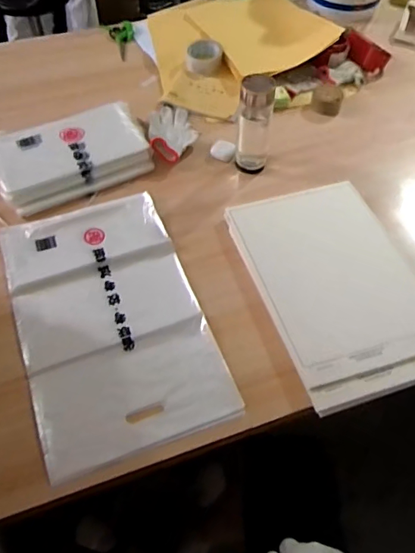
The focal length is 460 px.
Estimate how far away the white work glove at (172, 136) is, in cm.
106.8
